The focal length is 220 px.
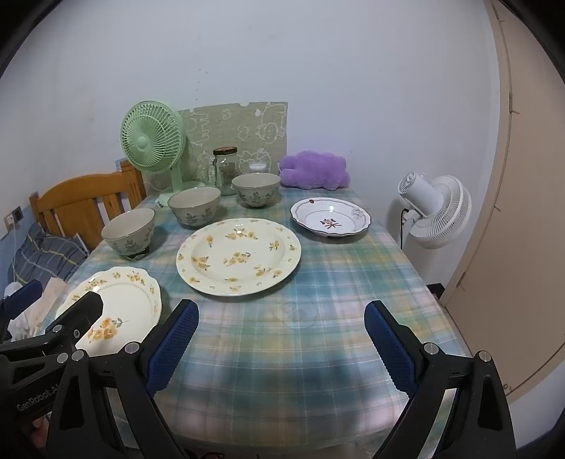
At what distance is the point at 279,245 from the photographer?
0.37m

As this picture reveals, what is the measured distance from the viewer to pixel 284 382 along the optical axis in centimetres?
19.7

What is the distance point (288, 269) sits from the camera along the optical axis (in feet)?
0.99

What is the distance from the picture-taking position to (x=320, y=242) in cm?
41.9

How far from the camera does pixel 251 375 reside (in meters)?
0.20

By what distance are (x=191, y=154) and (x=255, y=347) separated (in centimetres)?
67.0

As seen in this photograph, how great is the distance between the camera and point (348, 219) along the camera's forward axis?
1.591 feet

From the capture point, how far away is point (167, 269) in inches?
13.63

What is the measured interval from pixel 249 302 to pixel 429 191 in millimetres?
647

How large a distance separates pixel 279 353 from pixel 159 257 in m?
0.29

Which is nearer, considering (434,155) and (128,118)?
(128,118)

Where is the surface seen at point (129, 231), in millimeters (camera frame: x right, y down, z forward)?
(-328, -23, 388)

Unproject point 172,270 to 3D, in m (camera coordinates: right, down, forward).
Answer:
(-0.189, 0.050, 0.345)

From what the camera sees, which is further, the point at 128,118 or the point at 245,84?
the point at 245,84

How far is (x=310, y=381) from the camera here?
197mm

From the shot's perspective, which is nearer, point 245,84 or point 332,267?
point 332,267

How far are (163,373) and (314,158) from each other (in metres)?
0.67

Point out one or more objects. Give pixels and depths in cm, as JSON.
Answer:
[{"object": "table", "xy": [318, 318], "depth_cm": 27.0}, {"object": "shallow dish", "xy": [330, 221], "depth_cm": 47.8}, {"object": "round plate", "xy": [238, 256], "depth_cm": 37.1}]
